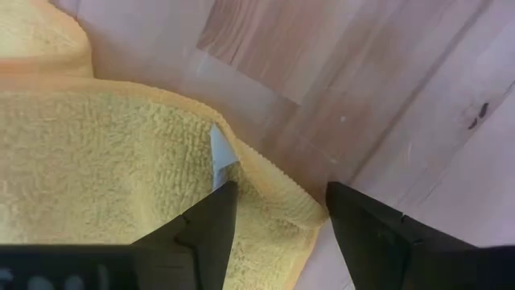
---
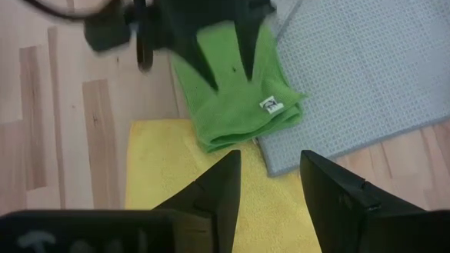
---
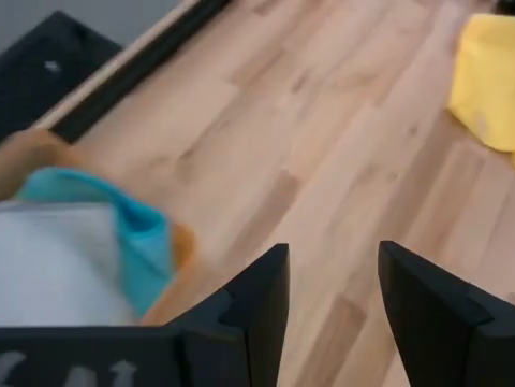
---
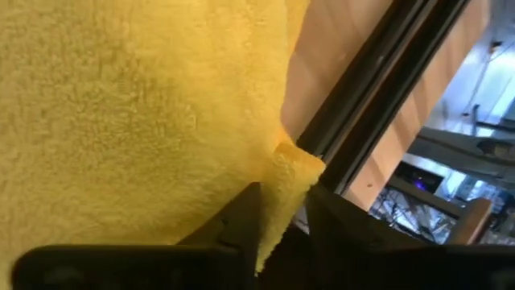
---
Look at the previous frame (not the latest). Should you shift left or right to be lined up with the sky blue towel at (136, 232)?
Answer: Left
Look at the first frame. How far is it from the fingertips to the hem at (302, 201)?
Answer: About 1.1 cm
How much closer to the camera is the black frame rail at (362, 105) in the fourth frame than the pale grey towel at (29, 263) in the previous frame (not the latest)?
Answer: 4.0 cm
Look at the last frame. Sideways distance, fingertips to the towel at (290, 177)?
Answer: Right: 0.2 cm
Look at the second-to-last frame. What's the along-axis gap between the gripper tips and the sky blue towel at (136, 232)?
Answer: About 15.7 cm
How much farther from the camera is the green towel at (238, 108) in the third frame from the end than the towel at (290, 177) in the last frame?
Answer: 21.7 cm
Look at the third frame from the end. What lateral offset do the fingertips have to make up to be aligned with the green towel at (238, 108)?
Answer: Left: 2.2 cm
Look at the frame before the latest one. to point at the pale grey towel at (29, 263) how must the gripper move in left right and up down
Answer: Left: 21.3 cm, down: 7.9 cm
